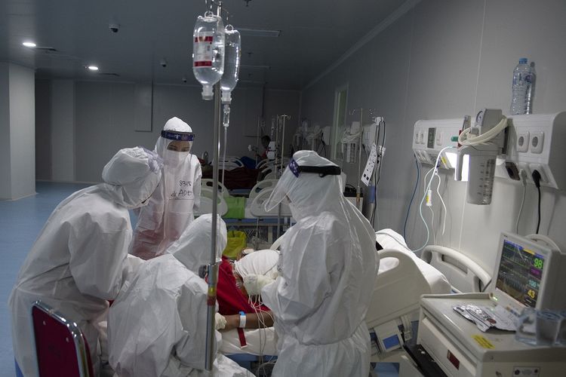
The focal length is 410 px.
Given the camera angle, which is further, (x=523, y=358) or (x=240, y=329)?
(x=240, y=329)

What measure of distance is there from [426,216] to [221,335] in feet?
5.42

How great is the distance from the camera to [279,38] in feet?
15.7

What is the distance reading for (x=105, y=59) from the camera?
22.8ft

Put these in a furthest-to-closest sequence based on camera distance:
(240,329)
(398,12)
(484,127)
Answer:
(398,12) → (240,329) → (484,127)

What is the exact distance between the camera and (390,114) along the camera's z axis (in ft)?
12.1

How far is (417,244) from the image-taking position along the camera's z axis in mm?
3070

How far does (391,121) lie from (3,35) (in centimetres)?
502

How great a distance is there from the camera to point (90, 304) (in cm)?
208

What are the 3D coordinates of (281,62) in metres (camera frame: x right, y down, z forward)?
(-0.03, -1.98, 6.44)

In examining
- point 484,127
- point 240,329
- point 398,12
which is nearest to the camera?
point 484,127

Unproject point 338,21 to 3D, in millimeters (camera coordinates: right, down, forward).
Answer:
(535, -1613, 3941)

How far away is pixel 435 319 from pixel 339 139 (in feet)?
14.1

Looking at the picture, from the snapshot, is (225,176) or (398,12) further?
(225,176)

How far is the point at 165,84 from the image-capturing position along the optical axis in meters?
10.1

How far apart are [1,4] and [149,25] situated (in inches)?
52.9

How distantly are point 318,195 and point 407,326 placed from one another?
974 millimetres

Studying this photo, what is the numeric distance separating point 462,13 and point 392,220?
175 centimetres

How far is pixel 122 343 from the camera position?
1713 mm

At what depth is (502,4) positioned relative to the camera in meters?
2.08

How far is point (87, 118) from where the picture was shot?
10.2m

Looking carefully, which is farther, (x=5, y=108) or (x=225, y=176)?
(x=5, y=108)

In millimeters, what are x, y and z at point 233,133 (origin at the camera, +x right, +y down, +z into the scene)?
(-1240, -1373, 10250)
